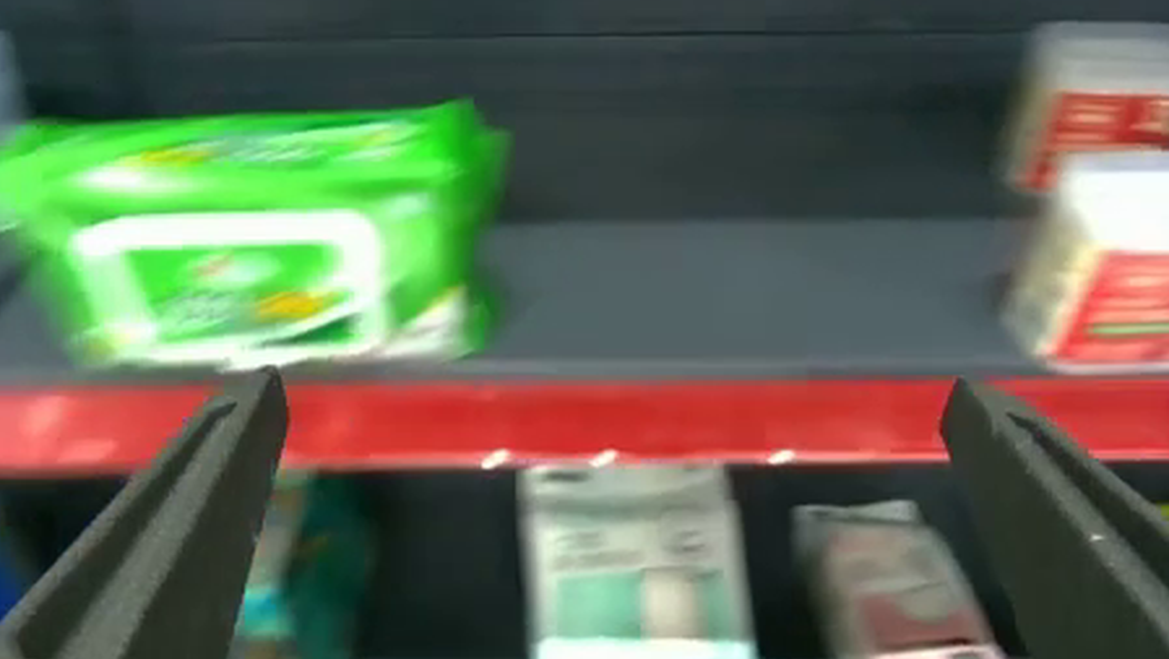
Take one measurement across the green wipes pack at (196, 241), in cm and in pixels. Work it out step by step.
Physical size ≈ 18.0 cm
Endpoints: (31, 250), (481, 227)
Size in the image = sqrt((481 - 31)^2 + (250 - 227)^2) = 451 px
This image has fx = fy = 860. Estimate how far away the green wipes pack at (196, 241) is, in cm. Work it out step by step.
Depth = focal length * physical size / size in the image = 860 * 18.0 / 451 = 34.3 cm
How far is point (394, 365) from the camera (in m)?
0.391
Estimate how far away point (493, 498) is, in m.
0.826
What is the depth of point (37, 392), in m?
0.391
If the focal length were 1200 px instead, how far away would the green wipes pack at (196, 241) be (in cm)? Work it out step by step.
Depth = focal length * physical size / size in the image = 1200 * 18.0 / 451 = 47.9 cm
